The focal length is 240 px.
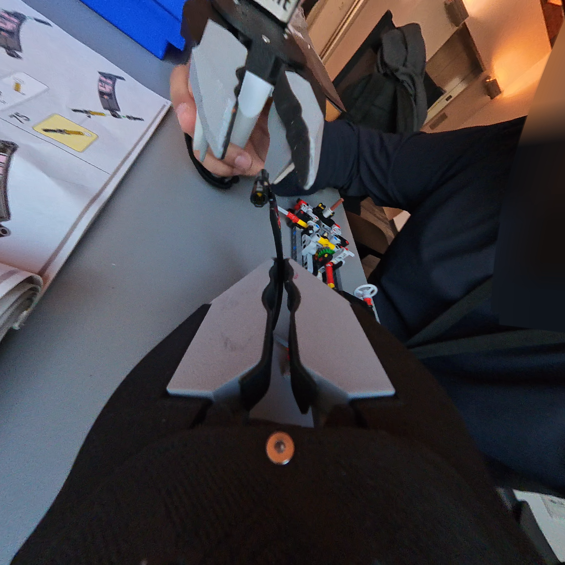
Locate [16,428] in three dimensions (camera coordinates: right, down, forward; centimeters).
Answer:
(-10.9, 6.0, 9.7)

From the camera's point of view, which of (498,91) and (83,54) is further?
(498,91)

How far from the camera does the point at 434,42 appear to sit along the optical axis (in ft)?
14.177

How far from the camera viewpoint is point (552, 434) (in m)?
0.216

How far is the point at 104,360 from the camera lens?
12.5cm

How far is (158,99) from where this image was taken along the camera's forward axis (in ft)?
0.842

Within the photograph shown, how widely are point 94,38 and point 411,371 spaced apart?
0.402 metres

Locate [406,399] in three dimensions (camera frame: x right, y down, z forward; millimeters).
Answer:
(33, 31, 63)

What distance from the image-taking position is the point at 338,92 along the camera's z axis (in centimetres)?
113.0

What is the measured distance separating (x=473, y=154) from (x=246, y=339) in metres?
0.408

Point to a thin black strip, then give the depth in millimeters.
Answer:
(276, 232), 124 millimeters

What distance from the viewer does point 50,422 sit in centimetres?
10.4

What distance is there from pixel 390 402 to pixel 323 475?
27mm

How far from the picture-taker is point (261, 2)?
0.560 ft

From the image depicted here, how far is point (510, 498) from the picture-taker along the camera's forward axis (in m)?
0.350

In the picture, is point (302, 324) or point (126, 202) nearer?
point (302, 324)

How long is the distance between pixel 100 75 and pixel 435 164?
41.7cm

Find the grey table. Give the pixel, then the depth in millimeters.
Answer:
(153, 275), 163 millimeters
